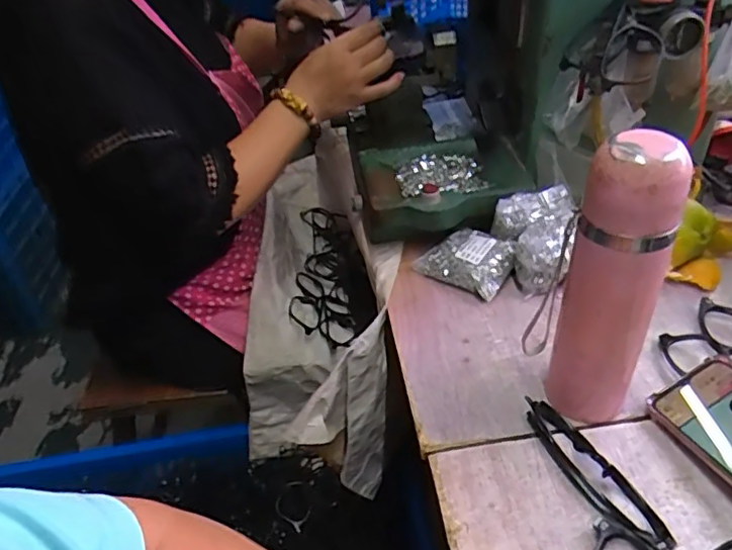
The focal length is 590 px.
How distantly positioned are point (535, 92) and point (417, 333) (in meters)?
0.305

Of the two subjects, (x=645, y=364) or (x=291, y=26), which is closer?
(x=645, y=364)

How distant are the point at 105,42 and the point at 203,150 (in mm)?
136

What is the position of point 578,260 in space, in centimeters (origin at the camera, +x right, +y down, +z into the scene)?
(15.2, -1.0, 42.1)

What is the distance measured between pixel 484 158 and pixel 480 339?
272mm

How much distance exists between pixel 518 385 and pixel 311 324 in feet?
1.256

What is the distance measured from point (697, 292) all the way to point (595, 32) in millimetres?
289

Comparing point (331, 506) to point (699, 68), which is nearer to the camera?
point (699, 68)

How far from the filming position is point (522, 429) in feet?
1.634

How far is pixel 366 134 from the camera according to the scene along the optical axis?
826 mm

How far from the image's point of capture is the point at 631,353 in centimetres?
45.7

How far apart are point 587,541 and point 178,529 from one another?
0.281m

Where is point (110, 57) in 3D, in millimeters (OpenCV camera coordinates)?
(-239, -204, 552)

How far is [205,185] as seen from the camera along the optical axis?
62.4 cm

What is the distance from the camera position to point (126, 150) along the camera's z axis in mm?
583

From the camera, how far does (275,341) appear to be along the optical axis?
84.2cm

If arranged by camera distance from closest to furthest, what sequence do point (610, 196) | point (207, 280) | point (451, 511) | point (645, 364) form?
point (610, 196) < point (451, 511) < point (645, 364) < point (207, 280)

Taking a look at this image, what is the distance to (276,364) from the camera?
831 mm

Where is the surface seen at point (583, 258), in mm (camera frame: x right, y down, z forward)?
(153, -12, 413)

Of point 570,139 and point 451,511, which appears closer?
point 451,511

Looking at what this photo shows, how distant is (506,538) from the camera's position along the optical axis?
0.427 m

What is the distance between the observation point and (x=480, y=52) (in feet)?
2.648

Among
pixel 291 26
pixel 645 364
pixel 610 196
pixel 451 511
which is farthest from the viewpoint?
pixel 291 26
